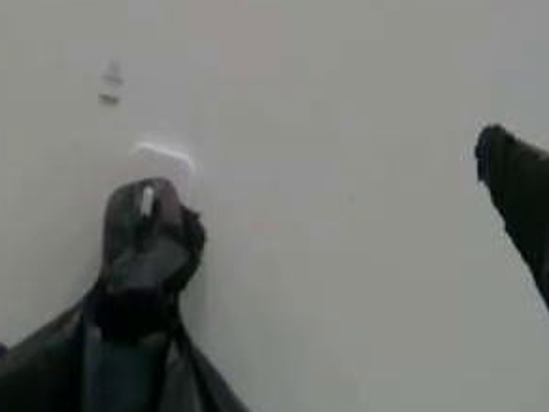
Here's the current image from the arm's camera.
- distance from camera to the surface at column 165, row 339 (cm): 40.5
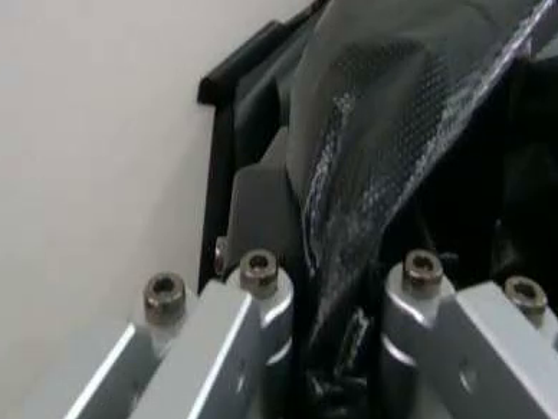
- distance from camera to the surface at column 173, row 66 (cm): 37.1
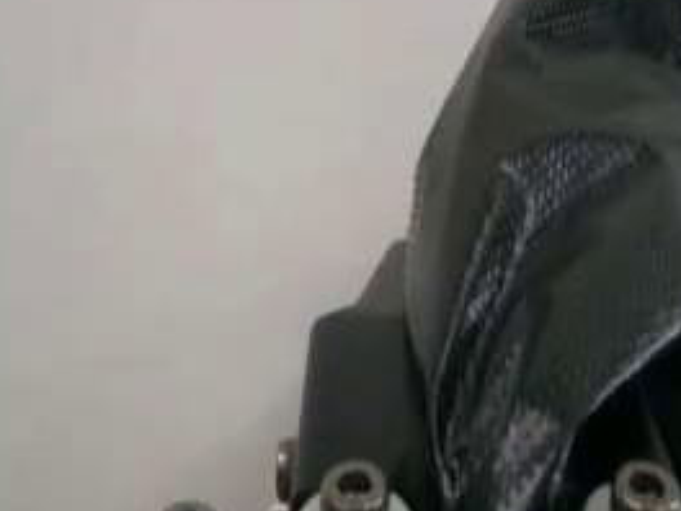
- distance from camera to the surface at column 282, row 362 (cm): 39.0
